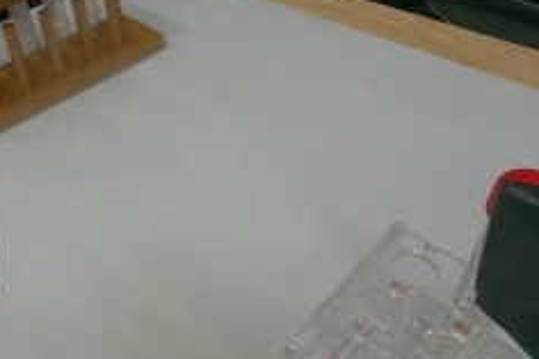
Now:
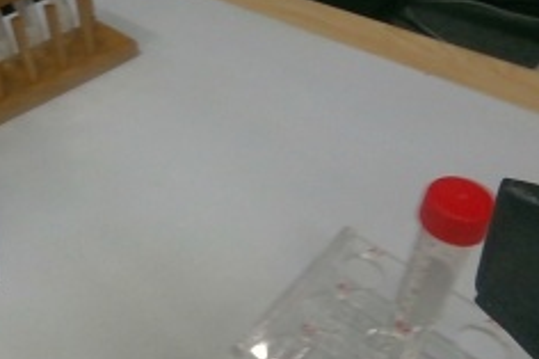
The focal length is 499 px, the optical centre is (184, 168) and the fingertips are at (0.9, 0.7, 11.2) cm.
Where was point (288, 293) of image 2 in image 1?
[339, 292]
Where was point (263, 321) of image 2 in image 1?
[315, 320]
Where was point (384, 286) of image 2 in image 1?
[440, 285]
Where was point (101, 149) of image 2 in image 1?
[129, 144]
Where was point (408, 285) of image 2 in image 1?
[469, 283]
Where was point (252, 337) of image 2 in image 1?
[304, 336]
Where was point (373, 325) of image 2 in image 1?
[428, 327]
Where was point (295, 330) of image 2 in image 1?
[346, 330]
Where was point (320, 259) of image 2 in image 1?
[371, 256]
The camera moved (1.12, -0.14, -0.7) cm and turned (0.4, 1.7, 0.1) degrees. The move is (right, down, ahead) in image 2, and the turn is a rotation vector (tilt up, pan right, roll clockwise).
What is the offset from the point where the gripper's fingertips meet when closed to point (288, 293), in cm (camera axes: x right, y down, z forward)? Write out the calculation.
In image 1: (339, 292)
Lens distortion: small
Corrected for the turn = (339, 292) rotated by (-0.4, -1.7, -0.1) degrees = (323, 294)
Disparity in x = 323 − 288 = 35 px
Pixels from centre = 323 − 184 = 139 px
Depth = (focal length × move right − pixels from centre × move ahead) ÷ disparity = (499 × 1.12 − 139 × (-0.7)) ÷ 35 = (558.88 − (-97.3)) ÷ 35 = 656.18 ÷ 35 = 18.7 cm
Right of the camera = (x − centre x) × depth ÷ focal length = (288 − 184) × 18.7 ÷ 499 = 3.9 cm
Down from the camera = (y − centre y) × depth ÷ focal length = (293 − 168) × 18.7 ÷ 499 = 4.7 cm
Offset = (right, down, depth) − fingertips = (3.9, 4.7, 18.7) − (0.9, 0.7, 11.2) = (3.0, 4.0, 7.5) cm
If I closed now, would that point be between the fingertips? no
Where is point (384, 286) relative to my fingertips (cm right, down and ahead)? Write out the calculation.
In image 1: (440, 285)
Lens distortion: small
Corrected for the turn = (440, 285) rotated by (-0.4, -1.7, -0.1) degrees = (422, 287)
Disparity in x = 422 − 384 = 38 px
Pixels from centre = 422 − 184 = 238 px
Depth = (focal length × move right − pixels from centre × move ahead) ÷ disparity = (499 × 1.12 − 238 × (-0.7)) ÷ 38 = (558.88 − (-166.6)) ÷ 38 = 725.48 ÷ 38 = 19.1 cm
Right of the camera = (x − centre x) × depth ÷ focal length = (384 − 184) × 19.1 ÷ 499 = 7.7 cm
Down from the camera = (y − centre y) × depth ÷ focal length = (286 − 168) × 19.1 ÷ 499 = 4.5 cm
Offset = (right, down, depth) − fingertips = (7.7, 4.5, 19.1) − (0.9, 0.7, 11.2) = (6.8, 3.8, 7.9) cm
If I closed now, would that point be between the fingertips? no
